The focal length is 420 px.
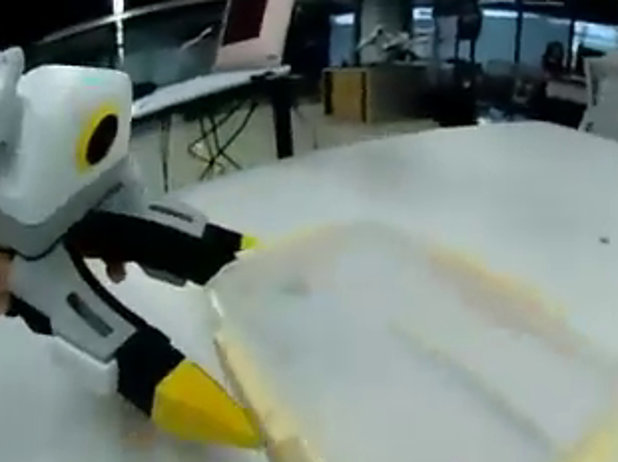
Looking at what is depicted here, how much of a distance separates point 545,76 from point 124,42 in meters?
5.287

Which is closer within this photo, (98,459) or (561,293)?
(98,459)

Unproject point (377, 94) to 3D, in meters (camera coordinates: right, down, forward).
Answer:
(0.759, -1.719, 5.056)

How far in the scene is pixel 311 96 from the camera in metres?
5.724

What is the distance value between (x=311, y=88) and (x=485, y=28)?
94.21 inches

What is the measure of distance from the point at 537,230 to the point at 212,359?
1.045ft

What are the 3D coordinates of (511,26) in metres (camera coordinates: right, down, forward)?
(2.203, -2.642, 4.339)

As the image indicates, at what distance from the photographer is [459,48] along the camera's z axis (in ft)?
15.742

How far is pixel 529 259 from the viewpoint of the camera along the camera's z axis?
12.55 inches

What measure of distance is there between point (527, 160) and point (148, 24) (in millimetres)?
5829

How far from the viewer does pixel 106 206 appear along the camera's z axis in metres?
0.204

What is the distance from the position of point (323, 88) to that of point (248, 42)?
5210 millimetres

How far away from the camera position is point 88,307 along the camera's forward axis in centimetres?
16.3

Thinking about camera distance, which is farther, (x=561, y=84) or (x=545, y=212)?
(x=561, y=84)

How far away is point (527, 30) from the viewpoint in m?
4.226

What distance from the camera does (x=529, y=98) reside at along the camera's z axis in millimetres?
4313

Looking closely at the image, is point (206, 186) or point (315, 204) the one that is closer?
point (315, 204)

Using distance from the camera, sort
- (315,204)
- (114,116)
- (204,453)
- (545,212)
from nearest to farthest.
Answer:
1. (114,116)
2. (204,453)
3. (545,212)
4. (315,204)

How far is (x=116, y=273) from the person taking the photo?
0.230 meters

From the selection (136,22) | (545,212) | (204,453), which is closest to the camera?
(204,453)

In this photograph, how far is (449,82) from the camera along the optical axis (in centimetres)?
489.3

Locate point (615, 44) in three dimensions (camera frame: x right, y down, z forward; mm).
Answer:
(3182, -2387, 3580)

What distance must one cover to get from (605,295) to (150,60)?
5.855 metres
